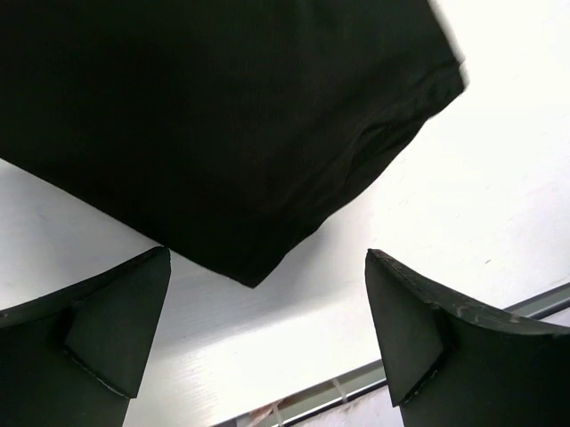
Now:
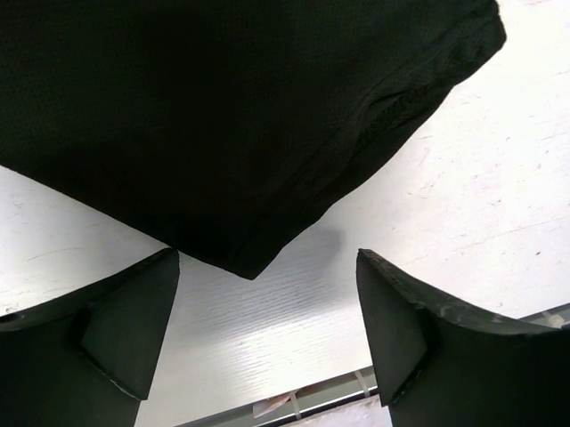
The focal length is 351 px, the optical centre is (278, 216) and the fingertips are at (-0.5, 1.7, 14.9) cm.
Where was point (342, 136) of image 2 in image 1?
[341, 157]
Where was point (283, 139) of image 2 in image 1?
[293, 158]
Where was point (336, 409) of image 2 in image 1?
[317, 417]
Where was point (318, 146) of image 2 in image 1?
[322, 165]
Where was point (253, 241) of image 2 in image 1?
[259, 250]
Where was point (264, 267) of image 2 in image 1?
[266, 275]
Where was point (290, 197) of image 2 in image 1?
[295, 209]
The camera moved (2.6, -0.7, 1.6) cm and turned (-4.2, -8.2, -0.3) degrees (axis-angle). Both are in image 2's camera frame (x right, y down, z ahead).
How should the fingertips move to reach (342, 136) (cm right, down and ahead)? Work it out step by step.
In image 1: (341, 157)
Lens distortion: small
Without the rotation = (341, 157) rotated by (4.2, 8.2, 0.3) degrees = (396, 128)
Shift in x = 396 - 342 = 54 px
Pixels from centre = 396 - 278 = 118 px
Depth = (focal length * move right - pixels from centre * move ahead) / shift = (351 * 2.6 - 118 * 1.6) / 54 = (912.6 - 188.8) / 54 = 723.8 / 54 = 13.4 cm
Right of the camera = (x - centre x) * depth / focal length = (342 - 278) * 13.4 / 351 = 2.4 cm
Down from the camera = (y - centre y) * depth / focal length = (136 - 216) * 13.4 / 351 = -3.1 cm
From the fingertips = (right, down, depth) - fingertips = (2.4, -3.1, 13.4) - (-0.5, 1.7, 14.9) = (2.9, -4.8, -1.5) cm
Between the fingers? no
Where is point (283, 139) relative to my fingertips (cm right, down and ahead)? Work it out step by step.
In image 1: (293, 158)
Lens distortion: small
Without the rotation = (293, 158) rotated by (4.2, 8.2, 0.3) degrees = (345, 130)
Shift in x = 345 - 283 = 62 px
Pixels from centre = 345 - 278 = 67 px
Depth = (focal length * move right - pixels from centre * move ahead) / shift = (351 * 2.6 - 67 * 1.6) / 62 = (912.6 - 107.2) / 62 = 805.4 / 62 = 13.0 cm
Right of the camera = (x - centre x) * depth / focal length = (283 - 278) * 13.0 / 351 = 0.2 cm
Down from the camera = (y - centre y) * depth / focal length = (139 - 216) * 13.0 / 351 = -2.9 cm
From the fingertips = (right, down, depth) - fingertips = (0.2, -2.9, 13.0) - (-0.5, 1.7, 14.9) = (0.7, -4.6, -1.9) cm
Between the fingers? no
